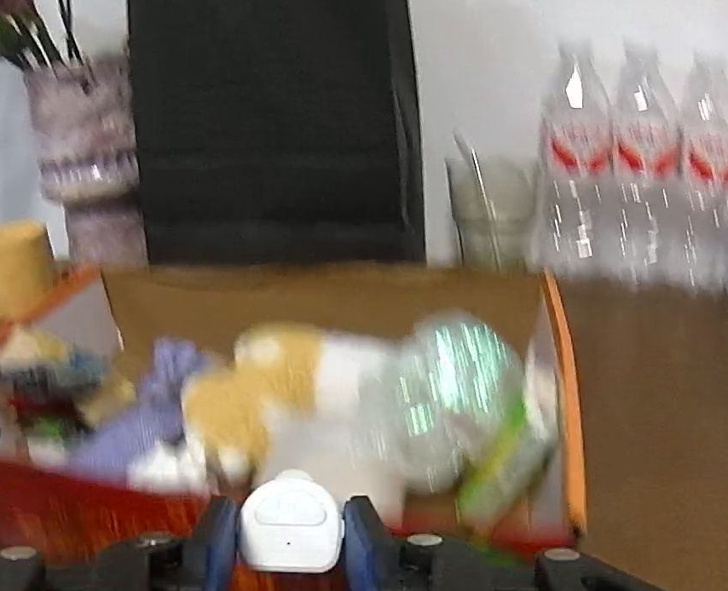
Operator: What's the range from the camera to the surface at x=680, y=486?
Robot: 30.6 cm
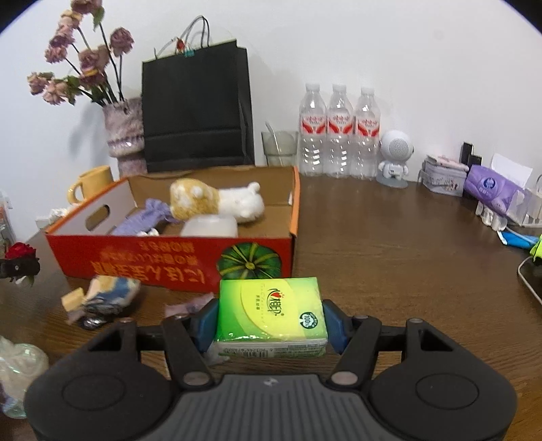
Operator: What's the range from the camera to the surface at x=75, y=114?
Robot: 60.4 cm
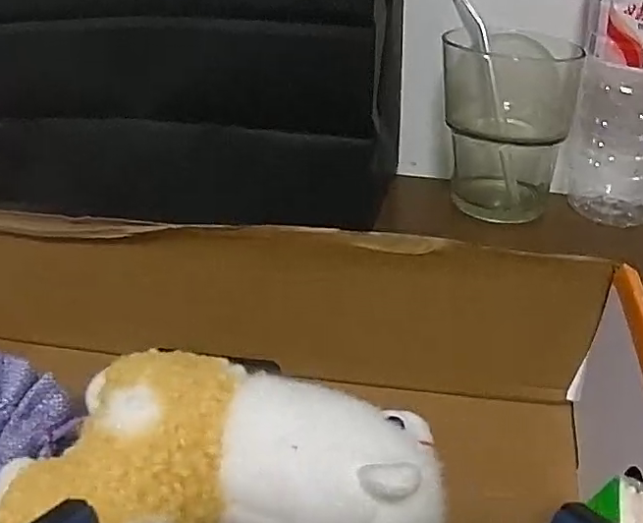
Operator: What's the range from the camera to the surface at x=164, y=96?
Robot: 40.8 cm
